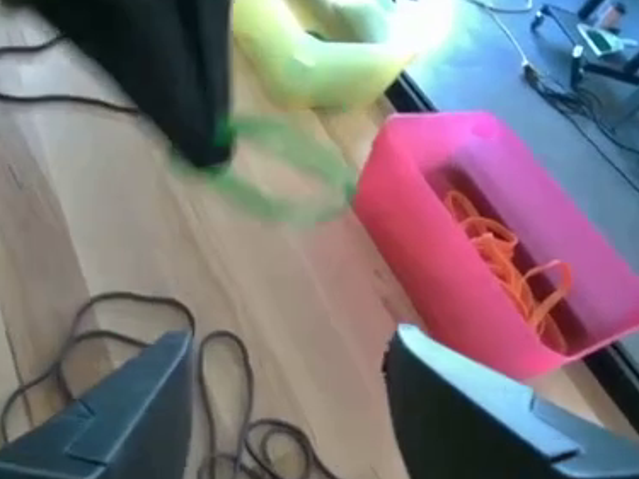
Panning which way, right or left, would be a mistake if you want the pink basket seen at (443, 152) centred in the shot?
left

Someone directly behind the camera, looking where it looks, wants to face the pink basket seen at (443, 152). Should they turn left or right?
right

